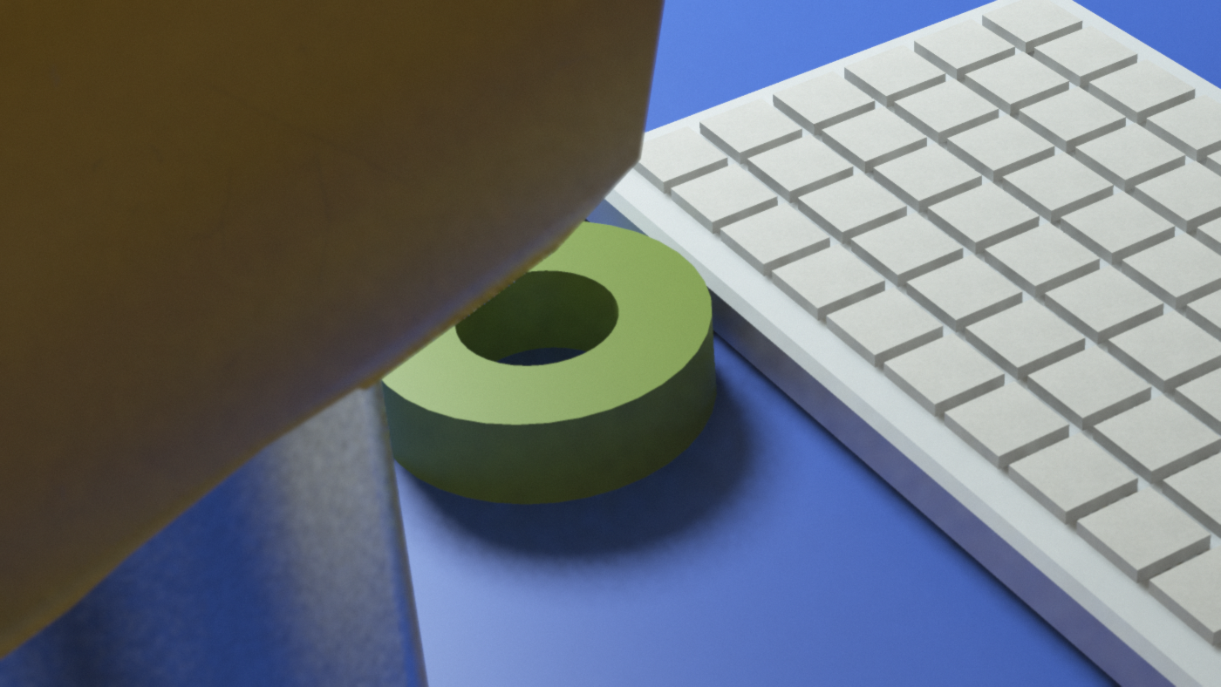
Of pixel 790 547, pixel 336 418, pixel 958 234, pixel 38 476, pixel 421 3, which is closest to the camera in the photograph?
pixel 38 476

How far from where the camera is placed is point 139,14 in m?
0.215

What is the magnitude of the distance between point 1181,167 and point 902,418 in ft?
0.323

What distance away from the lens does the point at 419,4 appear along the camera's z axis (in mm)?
236

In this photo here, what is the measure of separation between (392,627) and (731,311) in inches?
9.79

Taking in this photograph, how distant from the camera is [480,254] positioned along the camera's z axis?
25.8 centimetres

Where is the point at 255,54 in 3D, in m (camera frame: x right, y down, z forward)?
(-0.030, -0.024, 0.223)

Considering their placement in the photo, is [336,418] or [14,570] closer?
[14,570]

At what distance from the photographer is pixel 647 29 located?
261mm

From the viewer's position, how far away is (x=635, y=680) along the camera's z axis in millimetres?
458

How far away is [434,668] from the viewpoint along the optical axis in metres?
0.464

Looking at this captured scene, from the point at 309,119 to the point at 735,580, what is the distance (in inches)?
10.26

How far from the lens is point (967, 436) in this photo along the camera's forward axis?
0.480 metres

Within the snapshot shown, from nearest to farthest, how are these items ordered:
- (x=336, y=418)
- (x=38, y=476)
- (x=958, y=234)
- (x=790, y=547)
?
(x=38, y=476) → (x=336, y=418) → (x=790, y=547) → (x=958, y=234)

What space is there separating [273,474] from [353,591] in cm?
2.5

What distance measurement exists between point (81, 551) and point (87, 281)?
0.027 meters

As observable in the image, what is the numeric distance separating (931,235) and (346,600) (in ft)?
0.910

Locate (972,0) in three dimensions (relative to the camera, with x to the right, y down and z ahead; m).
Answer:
(0.088, -0.083, 0.643)

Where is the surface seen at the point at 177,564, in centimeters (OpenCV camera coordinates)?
(-4.1, 2.1, 25.2)

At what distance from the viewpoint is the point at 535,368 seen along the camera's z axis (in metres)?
0.501

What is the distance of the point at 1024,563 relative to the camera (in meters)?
0.459

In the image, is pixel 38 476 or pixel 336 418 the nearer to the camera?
pixel 38 476
